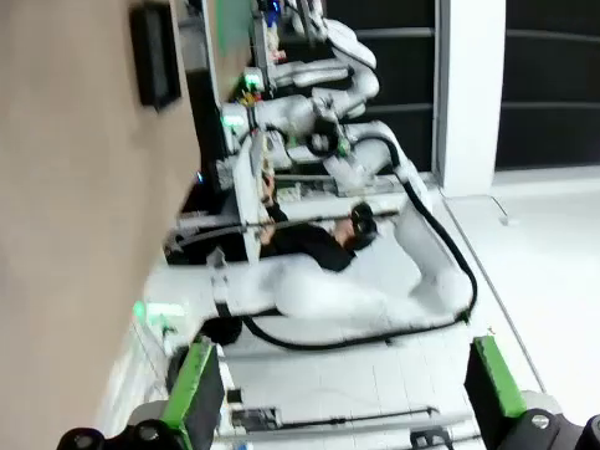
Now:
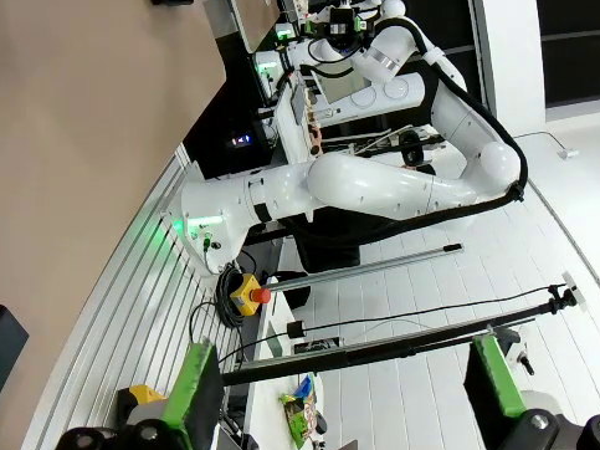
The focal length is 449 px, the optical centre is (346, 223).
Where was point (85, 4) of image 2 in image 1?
[79, 133]
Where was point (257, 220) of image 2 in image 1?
[216, 315]
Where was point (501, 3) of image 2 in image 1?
[467, 66]
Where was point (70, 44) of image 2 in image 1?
[64, 189]
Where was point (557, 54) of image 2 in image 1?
[514, 121]
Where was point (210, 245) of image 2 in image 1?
[168, 330]
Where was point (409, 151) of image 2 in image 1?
[359, 220]
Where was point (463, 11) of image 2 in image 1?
[429, 70]
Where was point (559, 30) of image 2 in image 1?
[521, 98]
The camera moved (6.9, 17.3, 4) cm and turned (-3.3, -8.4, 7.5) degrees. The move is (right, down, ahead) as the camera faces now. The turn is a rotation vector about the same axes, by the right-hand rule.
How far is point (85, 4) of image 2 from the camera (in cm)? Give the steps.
In image 1: (79, 133)
Lens distortion: too large to triangulate
Estimated depth ≈ 43.3 cm
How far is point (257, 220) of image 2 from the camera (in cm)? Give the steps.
In image 1: (216, 315)
Lens distortion: small
Corrected for the turn = (216, 315) rotated by (3.3, 8.4, -7.5) degrees = (297, 297)
Disparity in y = 297 - 220 = 77 px
Pixels from centre = 297 - 223 = 74 px
Depth = (focal length × move down - pixels from centre × move ahead) / disparity = (449 × 17.3 - 74 × 4) / 77 = (7767.7 - 296) / 77 = 7471.7 / 77 = 97.0 cm
